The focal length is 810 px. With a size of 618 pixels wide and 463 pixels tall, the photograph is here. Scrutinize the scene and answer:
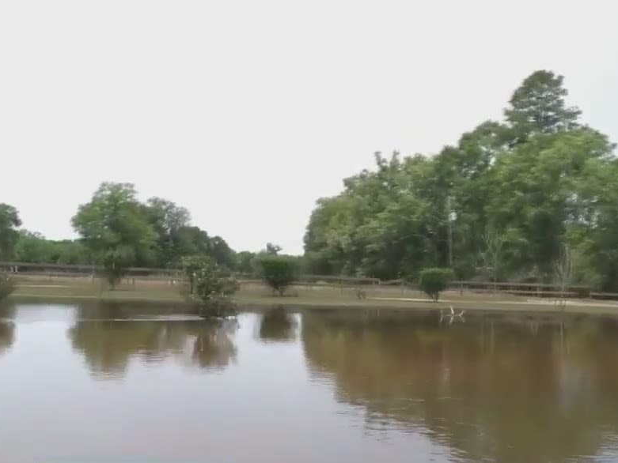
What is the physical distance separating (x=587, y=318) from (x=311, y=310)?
1202cm

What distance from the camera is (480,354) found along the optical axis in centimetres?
1963

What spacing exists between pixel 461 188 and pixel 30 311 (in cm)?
3255

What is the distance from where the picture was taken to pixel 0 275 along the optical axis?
29059 millimetres

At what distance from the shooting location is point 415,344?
21768mm

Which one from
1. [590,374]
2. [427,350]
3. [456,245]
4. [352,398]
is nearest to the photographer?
[352,398]

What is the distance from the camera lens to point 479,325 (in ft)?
95.3

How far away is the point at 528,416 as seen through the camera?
464 inches

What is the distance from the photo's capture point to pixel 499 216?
172 ft

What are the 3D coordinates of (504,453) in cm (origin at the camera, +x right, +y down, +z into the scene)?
(234, 266, 955)

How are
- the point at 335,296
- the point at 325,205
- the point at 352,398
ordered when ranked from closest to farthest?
the point at 352,398 → the point at 335,296 → the point at 325,205

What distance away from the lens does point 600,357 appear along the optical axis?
19.6 meters

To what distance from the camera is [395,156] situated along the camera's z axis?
215ft

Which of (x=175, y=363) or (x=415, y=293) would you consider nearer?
(x=175, y=363)

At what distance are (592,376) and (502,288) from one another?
34949mm

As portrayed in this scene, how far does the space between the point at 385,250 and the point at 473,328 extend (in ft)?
98.3

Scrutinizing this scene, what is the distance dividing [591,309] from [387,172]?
2870cm

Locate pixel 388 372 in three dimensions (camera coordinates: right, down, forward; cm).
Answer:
(162, 287, 1630)

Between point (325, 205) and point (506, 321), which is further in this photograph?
point (325, 205)

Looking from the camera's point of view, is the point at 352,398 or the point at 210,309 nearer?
the point at 352,398

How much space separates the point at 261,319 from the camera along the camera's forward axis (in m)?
30.4

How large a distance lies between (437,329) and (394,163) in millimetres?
39360

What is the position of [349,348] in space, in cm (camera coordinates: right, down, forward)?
(103, 300, 2057)
